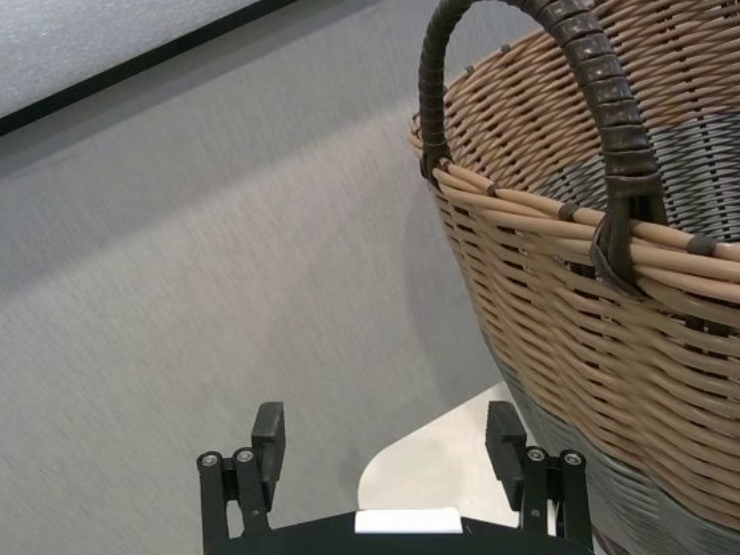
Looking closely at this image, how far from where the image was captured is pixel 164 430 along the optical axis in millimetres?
563

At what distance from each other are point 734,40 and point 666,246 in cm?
34.1

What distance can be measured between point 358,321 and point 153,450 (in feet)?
0.874

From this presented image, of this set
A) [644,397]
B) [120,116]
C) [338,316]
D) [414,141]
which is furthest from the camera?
[338,316]

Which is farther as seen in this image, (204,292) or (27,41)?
(204,292)

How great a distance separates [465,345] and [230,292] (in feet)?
0.981

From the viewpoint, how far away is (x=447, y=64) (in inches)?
20.08

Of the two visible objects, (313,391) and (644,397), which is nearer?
(644,397)

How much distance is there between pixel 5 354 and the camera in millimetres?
475

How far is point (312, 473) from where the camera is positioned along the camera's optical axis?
656 mm

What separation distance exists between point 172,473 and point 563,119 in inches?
21.58

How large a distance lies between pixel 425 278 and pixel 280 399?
21.6cm

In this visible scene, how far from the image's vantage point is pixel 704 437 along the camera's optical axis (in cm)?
17.3

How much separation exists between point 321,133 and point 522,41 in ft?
0.634

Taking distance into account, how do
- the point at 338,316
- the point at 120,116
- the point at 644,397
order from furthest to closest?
the point at 338,316 > the point at 120,116 > the point at 644,397

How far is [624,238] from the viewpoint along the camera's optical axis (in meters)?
0.158

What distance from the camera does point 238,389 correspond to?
57.4 cm

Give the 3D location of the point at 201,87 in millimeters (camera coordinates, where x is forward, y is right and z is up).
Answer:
(442, -146, 165)

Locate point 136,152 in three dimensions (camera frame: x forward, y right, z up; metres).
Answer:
(0.445, -0.204, 0.109)

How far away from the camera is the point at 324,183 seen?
515 millimetres

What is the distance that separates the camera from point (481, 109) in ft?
1.412

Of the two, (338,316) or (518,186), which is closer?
(518,186)

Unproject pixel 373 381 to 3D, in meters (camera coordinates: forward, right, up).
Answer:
(0.631, 0.004, -0.124)
